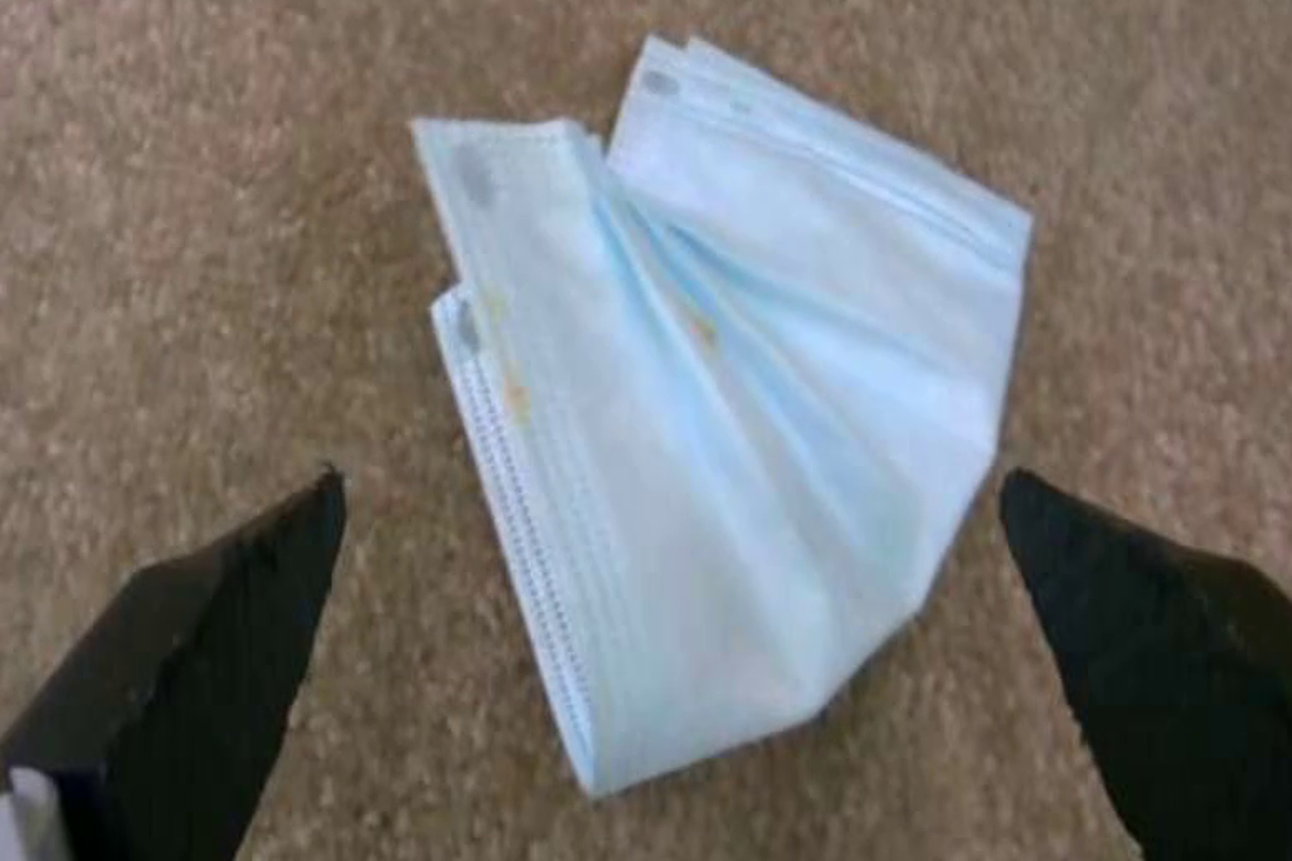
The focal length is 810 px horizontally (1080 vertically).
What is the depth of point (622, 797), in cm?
13.7
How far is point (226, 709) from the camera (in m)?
0.091
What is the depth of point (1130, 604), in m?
0.093
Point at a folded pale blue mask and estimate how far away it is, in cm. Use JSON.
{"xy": [735, 407], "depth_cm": 14.3}
